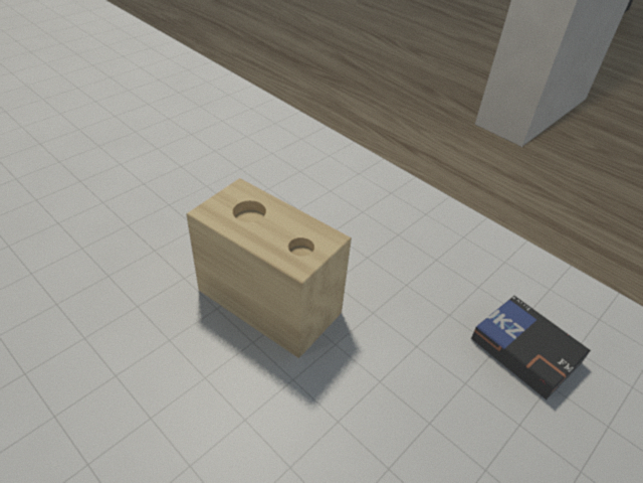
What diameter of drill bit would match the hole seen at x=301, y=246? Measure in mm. Approximately 14 mm
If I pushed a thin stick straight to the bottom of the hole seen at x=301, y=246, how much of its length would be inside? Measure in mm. Approximately 6 mm
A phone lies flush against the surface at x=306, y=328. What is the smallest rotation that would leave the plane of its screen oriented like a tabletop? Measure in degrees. Approximately 90°
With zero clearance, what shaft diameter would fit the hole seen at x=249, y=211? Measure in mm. Approximately 19 mm
